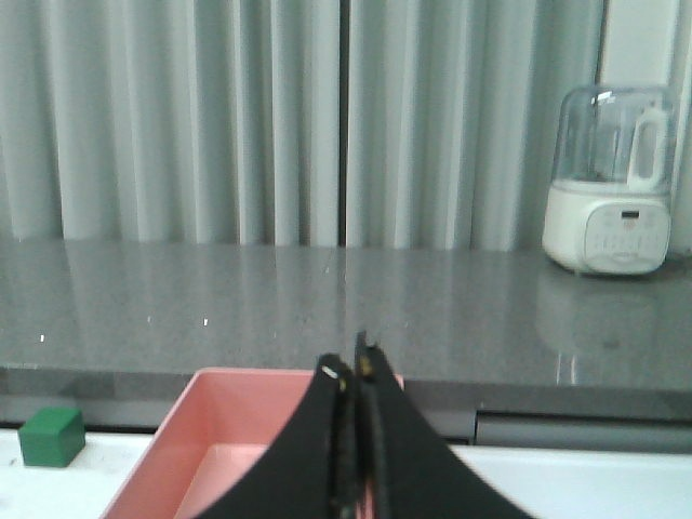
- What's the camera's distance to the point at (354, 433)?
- I'd estimate 10.1 cm.
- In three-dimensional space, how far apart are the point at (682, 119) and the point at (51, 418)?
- 124.1 cm or so.
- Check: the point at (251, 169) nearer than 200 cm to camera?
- yes
